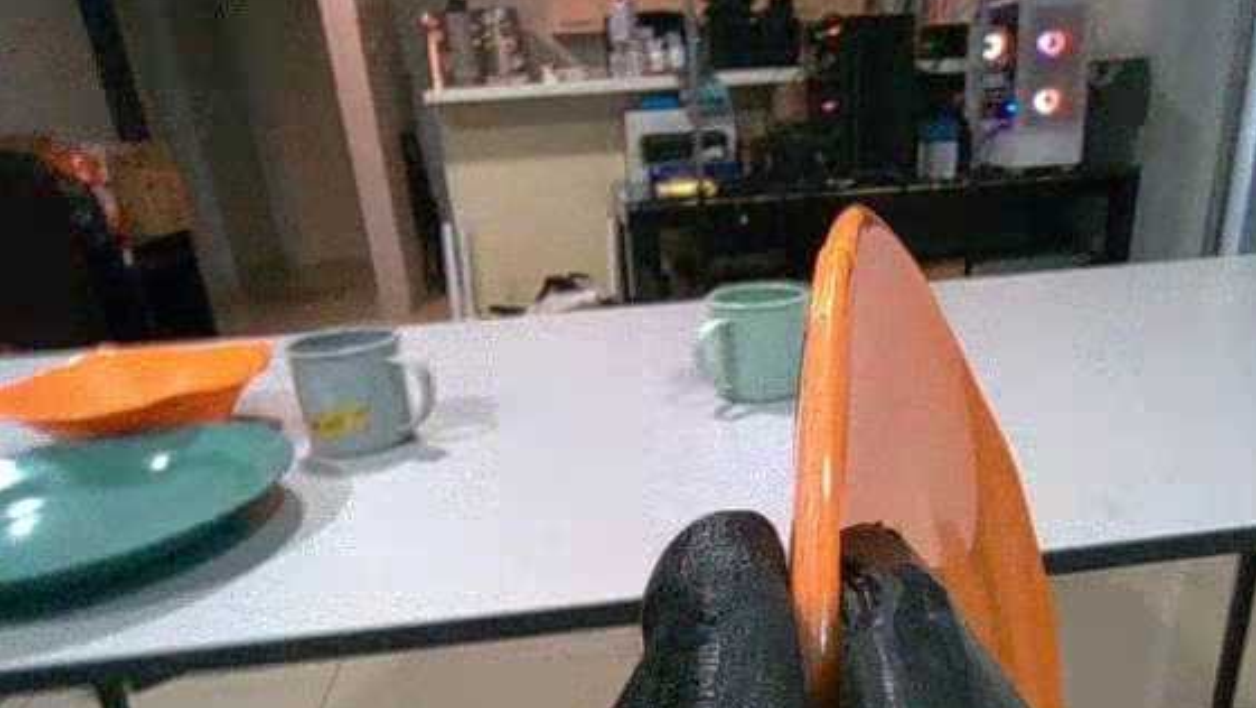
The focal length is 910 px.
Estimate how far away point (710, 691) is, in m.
0.066
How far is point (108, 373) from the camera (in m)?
0.705
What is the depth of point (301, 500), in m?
0.582
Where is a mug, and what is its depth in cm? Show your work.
Position in the image: (348, 373)
Edges: (301, 403), (429, 371)
Size in the image = √((429 − 301)² + (403 − 371)²) = 132 px
True size ≈ 9.3 cm
Distance from the camera = focal length × true size ÷ size in the image = 910 × 9.3 ÷ 132 = 64.1 cm
